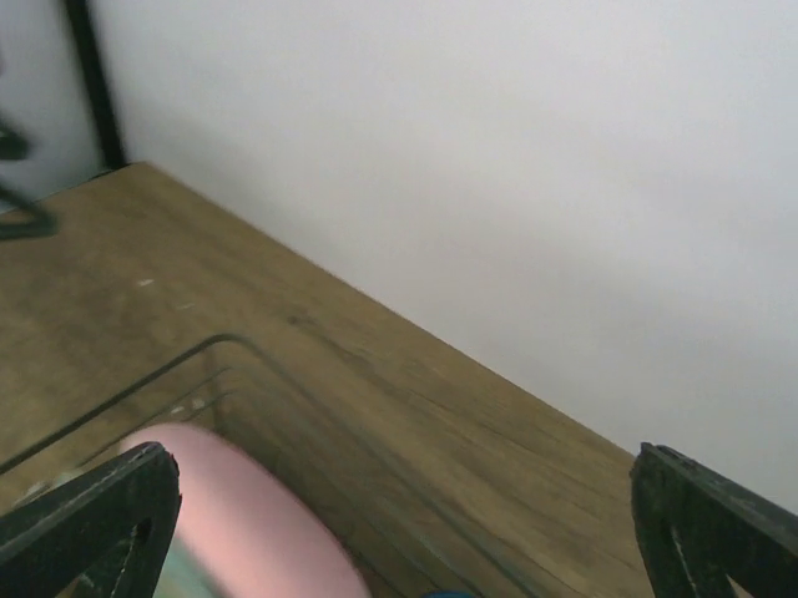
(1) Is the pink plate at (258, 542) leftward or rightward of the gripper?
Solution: left
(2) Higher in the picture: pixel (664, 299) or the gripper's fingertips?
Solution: pixel (664, 299)
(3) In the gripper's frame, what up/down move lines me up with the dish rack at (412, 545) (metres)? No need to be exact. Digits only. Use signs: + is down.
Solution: 0.30
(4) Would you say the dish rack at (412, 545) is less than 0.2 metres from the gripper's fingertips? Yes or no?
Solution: no
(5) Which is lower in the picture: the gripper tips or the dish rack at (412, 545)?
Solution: the dish rack at (412, 545)
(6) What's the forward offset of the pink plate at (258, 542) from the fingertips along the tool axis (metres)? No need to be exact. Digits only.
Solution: 0.09
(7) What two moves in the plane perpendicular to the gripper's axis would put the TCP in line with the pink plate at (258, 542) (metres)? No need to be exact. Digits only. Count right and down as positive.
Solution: -0.07, 0.14
